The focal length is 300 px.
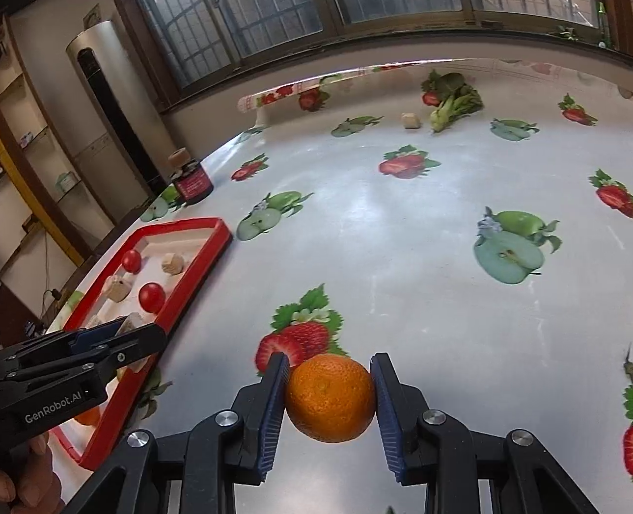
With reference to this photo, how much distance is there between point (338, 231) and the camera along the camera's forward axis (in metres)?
0.291

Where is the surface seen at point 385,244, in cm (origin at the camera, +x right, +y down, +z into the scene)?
(6.0, -1.2, 25.9)

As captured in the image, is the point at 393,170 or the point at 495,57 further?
the point at 495,57

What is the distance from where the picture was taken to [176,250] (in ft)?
1.229

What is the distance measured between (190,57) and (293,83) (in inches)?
71.84

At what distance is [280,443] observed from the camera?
16.2 centimetres

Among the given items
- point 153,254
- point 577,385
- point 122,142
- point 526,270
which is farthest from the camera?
point 122,142

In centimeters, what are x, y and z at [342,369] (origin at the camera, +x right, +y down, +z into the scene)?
(0.9, 3.9, 10.1)

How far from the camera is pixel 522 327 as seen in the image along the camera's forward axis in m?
0.162

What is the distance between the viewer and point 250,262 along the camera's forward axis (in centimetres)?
30.3

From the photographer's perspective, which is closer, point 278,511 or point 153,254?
point 278,511

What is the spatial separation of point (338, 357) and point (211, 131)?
6.814ft

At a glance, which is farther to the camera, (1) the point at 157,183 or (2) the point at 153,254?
(1) the point at 157,183

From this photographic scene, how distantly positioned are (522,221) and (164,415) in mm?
350

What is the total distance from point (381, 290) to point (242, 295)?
12.7cm

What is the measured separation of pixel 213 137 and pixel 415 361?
2066 millimetres

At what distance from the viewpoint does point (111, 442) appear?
17.8cm

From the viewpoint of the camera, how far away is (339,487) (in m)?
0.131

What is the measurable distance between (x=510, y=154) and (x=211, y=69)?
6.852ft

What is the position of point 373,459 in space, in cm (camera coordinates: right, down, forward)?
(3.1, 11.2, 13.9)

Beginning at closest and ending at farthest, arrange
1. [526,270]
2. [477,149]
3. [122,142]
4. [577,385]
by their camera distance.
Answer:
[577,385] < [526,270] < [477,149] < [122,142]

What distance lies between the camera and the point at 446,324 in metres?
0.185

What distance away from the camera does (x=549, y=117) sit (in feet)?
1.159
